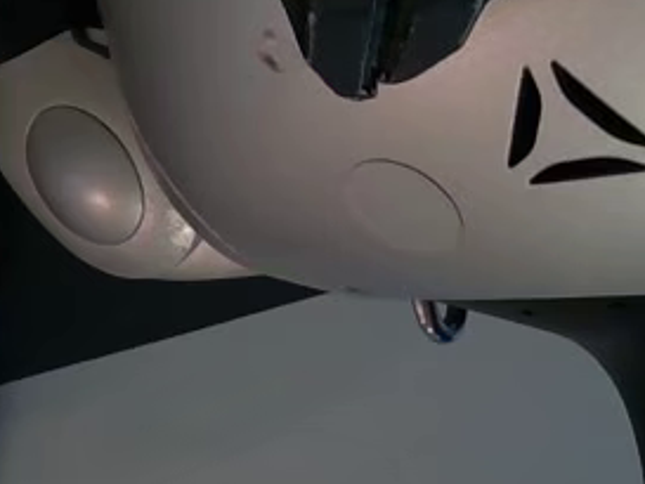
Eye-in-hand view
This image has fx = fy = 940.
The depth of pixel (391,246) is 15.3 centimetres.
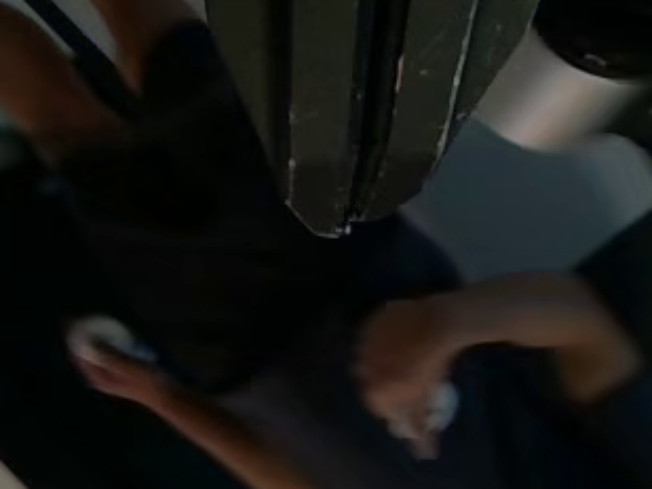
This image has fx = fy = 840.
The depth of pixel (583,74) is 34.8 centimetres.
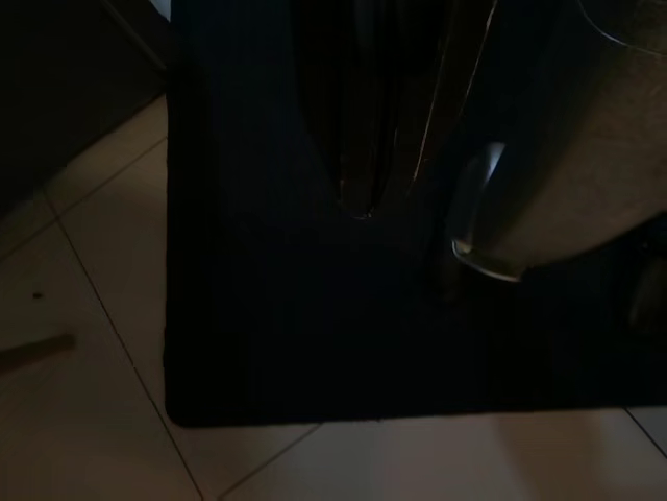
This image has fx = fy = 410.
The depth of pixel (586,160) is 17.7 centimetres.
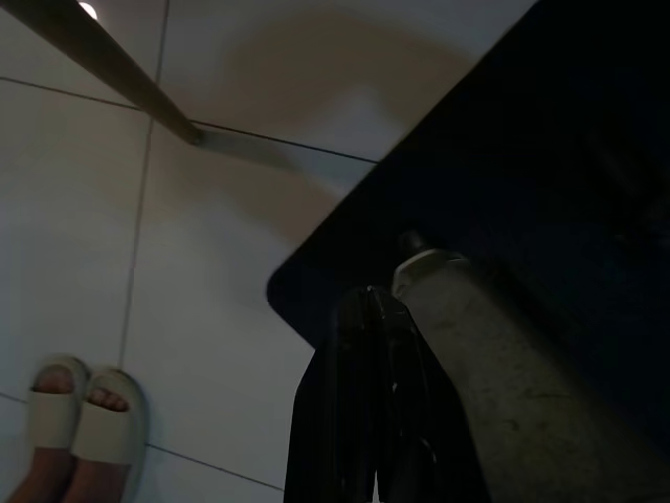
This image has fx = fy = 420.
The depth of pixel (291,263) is 60.8 centimetres.
